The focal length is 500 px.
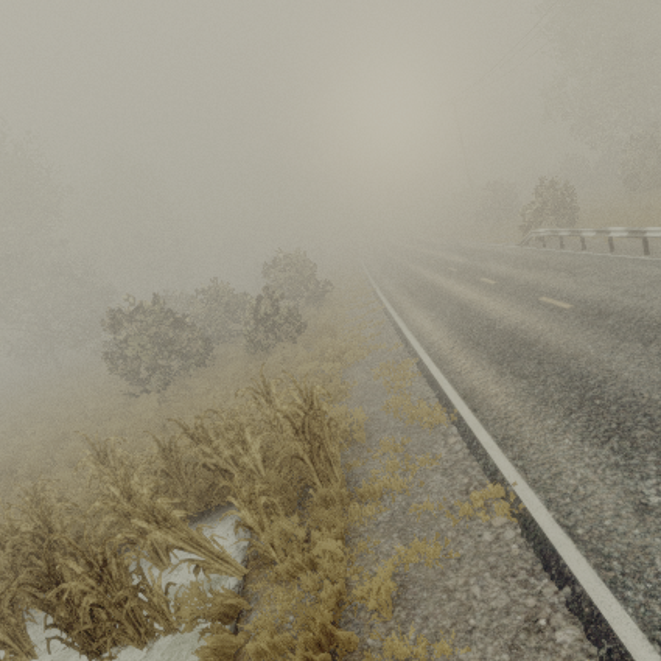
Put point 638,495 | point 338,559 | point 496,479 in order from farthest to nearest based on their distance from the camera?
point 496,479 → point 338,559 → point 638,495

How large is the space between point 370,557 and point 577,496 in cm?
246

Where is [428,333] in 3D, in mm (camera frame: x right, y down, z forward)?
(2847, 164, 14153)

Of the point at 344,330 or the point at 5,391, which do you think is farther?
the point at 5,391

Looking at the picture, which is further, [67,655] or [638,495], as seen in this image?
[67,655]

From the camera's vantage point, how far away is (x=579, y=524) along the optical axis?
4.71m

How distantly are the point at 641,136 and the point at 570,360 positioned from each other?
25613 mm

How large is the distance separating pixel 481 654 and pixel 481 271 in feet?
60.0

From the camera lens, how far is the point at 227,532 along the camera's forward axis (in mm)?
8011

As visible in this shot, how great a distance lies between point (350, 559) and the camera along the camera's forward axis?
5588 mm

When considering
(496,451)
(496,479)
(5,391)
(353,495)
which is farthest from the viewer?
(5,391)

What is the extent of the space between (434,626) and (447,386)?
5.81 metres

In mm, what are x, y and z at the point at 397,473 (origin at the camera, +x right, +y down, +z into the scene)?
(1020, 2178, 7221)

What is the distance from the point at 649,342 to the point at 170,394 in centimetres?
1518

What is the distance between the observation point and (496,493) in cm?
576

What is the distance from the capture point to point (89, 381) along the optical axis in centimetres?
2791

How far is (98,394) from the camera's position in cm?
2476

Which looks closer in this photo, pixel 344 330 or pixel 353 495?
pixel 353 495

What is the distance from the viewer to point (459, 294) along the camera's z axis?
17598mm

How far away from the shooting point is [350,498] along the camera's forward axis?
714 cm

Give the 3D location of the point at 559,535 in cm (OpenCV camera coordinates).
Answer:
(232, 209, 468)
